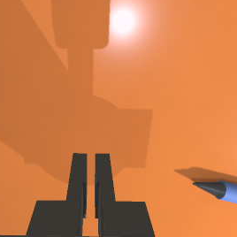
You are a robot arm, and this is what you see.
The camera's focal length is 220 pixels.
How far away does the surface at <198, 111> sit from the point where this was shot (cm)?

about 18.4 cm

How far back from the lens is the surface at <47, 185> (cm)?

about 20.6 cm

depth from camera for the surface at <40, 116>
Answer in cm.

about 17.7 cm

